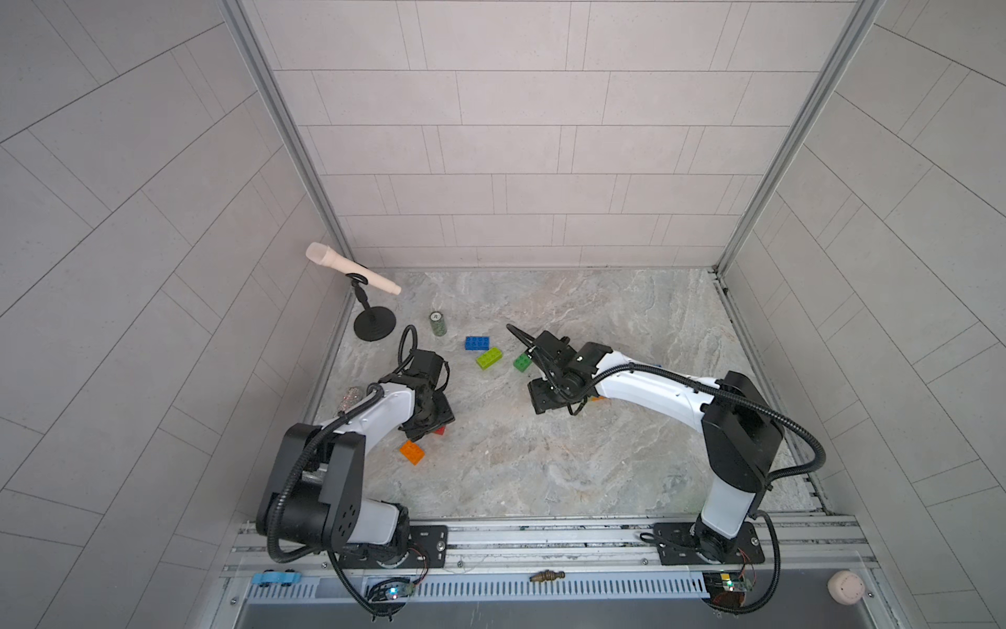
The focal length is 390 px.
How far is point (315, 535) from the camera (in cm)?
41.3
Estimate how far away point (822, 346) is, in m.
0.847
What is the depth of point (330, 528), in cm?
41.7
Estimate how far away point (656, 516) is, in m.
0.791
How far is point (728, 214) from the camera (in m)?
1.091
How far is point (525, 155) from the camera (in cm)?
96.1
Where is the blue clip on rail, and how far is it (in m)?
(258, 577), 0.675 m
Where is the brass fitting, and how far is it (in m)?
(546, 576), 0.695 m
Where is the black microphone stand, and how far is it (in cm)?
(374, 324), 105.7 cm
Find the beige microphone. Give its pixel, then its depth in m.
(322, 253), 0.843 m
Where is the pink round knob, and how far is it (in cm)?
(845, 588), 67.2 cm
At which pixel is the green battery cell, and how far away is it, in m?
(437, 319), 1.011 m
